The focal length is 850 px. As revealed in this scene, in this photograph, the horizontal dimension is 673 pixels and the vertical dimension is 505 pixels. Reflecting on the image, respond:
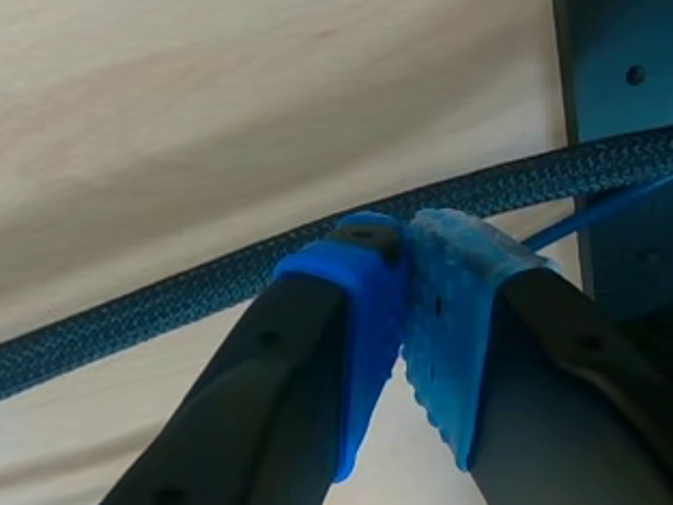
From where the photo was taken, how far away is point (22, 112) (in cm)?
22.0

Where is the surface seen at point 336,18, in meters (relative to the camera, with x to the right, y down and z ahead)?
(0.000, -0.064, 0.230)

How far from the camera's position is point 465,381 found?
11.1 cm

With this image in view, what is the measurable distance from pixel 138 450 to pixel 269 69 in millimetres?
127

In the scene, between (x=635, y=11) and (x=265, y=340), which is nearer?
(x=265, y=340)

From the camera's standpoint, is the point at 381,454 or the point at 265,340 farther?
the point at 381,454

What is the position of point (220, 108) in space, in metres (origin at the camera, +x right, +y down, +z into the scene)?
(-0.032, -0.040, 0.232)

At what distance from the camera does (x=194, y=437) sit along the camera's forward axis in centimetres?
7.7

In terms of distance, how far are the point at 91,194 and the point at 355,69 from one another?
81 millimetres

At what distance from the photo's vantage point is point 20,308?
24.0cm

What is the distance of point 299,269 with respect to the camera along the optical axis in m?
0.108

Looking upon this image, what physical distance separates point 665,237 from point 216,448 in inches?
9.06

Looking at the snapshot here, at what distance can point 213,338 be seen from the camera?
10.19 inches

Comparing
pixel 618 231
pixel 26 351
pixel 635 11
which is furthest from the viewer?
pixel 618 231

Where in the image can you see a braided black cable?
(65, 334)

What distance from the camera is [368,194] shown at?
0.250 metres

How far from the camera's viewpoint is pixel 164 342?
0.256m
